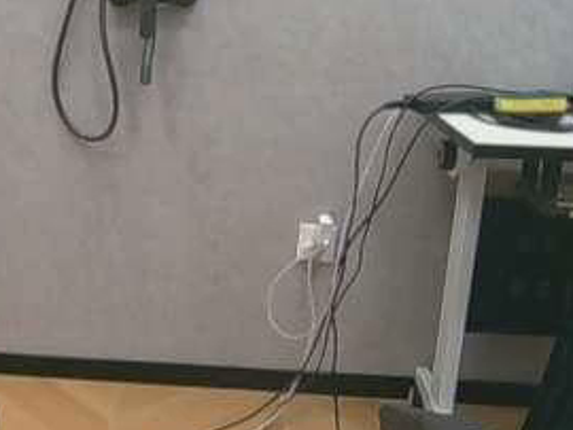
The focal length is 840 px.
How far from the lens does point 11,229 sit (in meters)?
1.908

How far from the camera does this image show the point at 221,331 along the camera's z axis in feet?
6.613

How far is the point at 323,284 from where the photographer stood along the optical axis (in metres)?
1.994

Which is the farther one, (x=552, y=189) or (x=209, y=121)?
(x=209, y=121)

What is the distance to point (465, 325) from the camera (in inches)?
71.89

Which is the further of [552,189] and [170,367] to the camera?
[170,367]

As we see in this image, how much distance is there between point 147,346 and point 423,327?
2.155 feet

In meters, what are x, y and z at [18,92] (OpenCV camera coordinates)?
(-0.603, -0.279, 1.820)

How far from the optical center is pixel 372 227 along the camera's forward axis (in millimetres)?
1964

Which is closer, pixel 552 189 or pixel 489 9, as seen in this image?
pixel 552 189

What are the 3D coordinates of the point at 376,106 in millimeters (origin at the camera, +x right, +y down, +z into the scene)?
(191, -237, 1891)

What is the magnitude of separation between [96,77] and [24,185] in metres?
0.307

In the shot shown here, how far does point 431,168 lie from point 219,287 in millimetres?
550

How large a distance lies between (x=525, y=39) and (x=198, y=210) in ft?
2.591

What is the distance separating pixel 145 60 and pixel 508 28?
2.518 ft

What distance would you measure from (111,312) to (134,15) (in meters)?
0.704

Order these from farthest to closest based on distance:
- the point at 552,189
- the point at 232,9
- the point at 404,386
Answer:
the point at 404,386 → the point at 232,9 → the point at 552,189

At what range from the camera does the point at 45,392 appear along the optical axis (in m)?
1.939

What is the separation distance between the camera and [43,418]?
1834mm

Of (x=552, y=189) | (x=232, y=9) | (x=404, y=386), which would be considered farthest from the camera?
(x=404, y=386)

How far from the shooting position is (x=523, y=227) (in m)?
1.780

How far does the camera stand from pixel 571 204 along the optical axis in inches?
57.36

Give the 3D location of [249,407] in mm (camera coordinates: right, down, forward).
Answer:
(-90, 455, 1973)
